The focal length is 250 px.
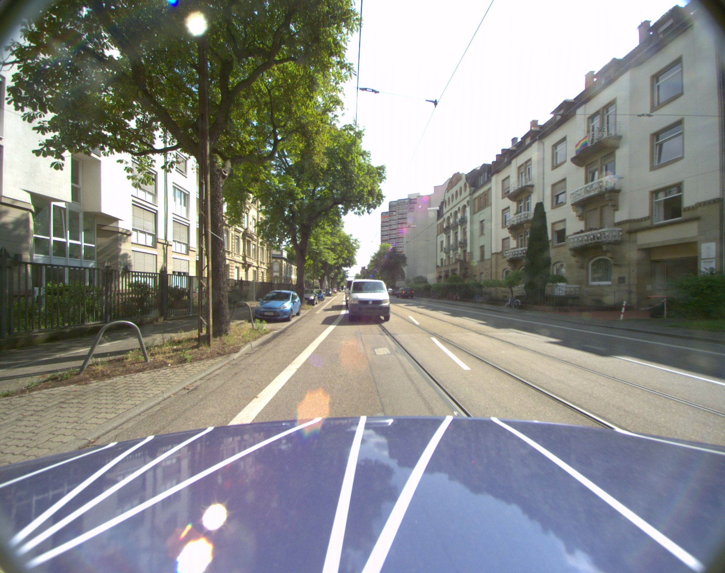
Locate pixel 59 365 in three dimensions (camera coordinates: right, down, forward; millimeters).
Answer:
(-6255, 1561, 5226)

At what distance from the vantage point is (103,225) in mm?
14448

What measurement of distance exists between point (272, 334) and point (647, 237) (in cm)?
2205

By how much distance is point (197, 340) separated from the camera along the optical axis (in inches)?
287

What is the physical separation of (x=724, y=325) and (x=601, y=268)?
1017 cm

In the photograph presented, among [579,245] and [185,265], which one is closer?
[579,245]

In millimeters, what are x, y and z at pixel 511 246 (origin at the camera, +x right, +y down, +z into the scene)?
(16638, -4781, 28702)

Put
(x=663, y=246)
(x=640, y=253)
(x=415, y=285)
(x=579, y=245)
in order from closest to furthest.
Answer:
(x=663, y=246) < (x=640, y=253) < (x=579, y=245) < (x=415, y=285)

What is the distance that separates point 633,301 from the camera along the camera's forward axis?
16.1 m

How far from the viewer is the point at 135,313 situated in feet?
31.1

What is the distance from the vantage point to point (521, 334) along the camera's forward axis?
9195 mm

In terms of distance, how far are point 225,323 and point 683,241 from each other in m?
22.5

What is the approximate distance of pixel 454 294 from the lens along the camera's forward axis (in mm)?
31672

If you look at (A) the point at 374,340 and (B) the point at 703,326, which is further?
(B) the point at 703,326

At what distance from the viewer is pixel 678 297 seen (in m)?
11.8

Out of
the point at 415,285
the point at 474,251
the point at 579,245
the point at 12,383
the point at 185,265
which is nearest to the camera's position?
the point at 12,383

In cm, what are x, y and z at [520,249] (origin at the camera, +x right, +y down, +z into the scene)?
(1546, -389, 2504)

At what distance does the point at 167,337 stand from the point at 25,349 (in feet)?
8.73

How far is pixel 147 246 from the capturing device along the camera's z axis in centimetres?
1747

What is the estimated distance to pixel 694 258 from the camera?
14.0 m

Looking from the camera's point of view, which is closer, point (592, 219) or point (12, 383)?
point (12, 383)

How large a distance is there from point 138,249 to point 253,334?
14.2 meters

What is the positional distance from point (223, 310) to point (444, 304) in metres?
22.3
